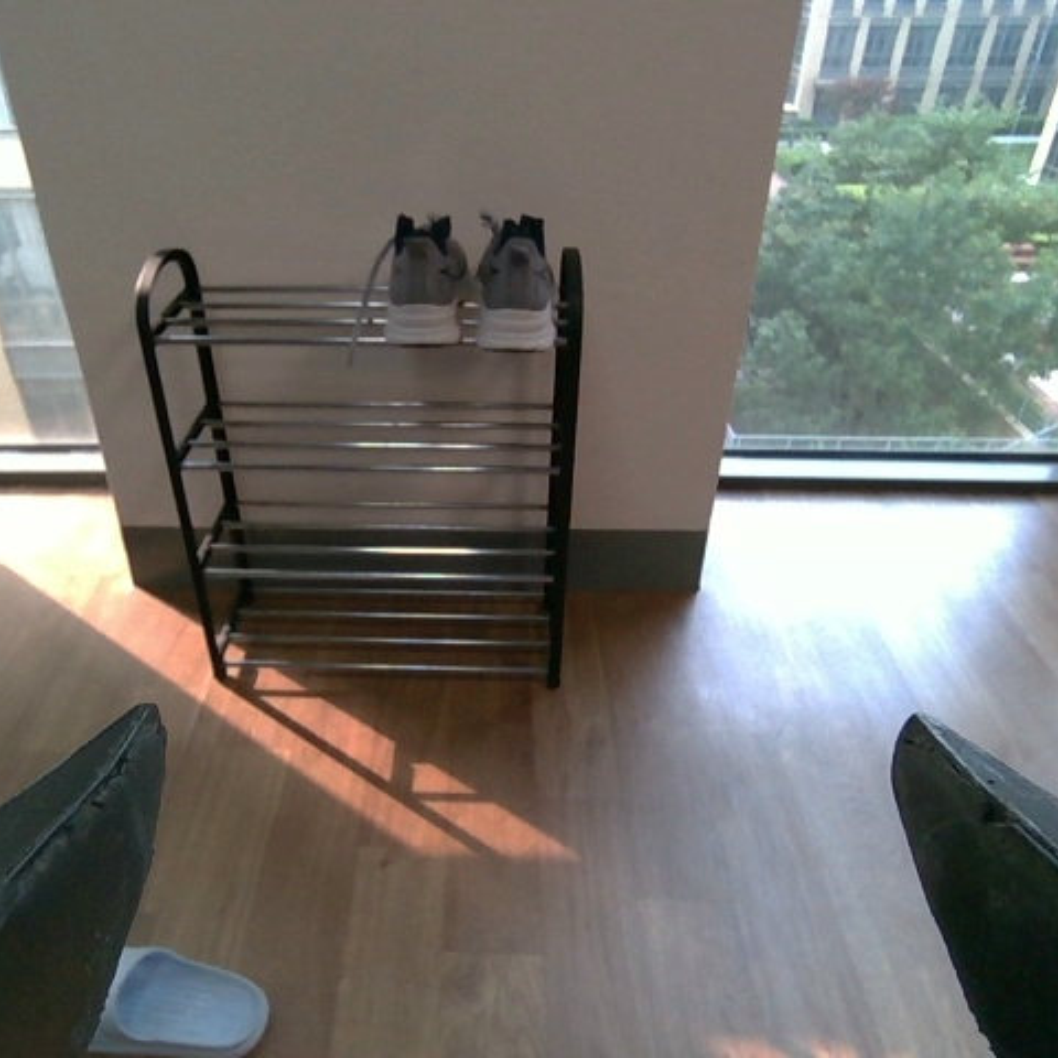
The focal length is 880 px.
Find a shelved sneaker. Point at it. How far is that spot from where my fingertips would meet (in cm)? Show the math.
Where the fingertips would meet: pixel (527, 736), depth ≈ 10.0 cm
Shelved sneaker: pixel (514, 274), depth ≈ 87.7 cm
Ahead = object depth − fingertip depth = 87.7 − 10.0 = 77.7 cm
Right of the fingertips ≈ 4.8 cm
Down from the fingertips ≈ -28.8 cm
Straight-line distance = √(ahead² + right² + down²) = √(77.7² + 4.8² + (-28.8)²) = 83.0 cm
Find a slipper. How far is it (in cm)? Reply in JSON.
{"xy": [173, 1003], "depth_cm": 79.2}
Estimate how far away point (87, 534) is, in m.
1.52
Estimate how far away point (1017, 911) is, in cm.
8.0
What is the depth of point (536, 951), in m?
0.89
